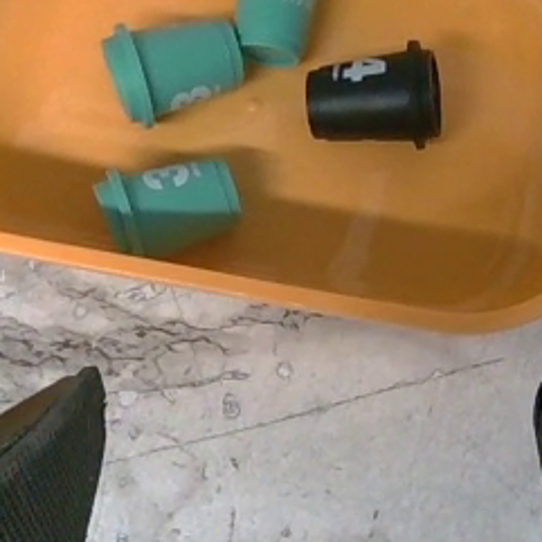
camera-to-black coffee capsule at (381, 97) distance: 29.2 cm
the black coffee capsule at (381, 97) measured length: 4.5 cm
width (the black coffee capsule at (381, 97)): 2.7 cm
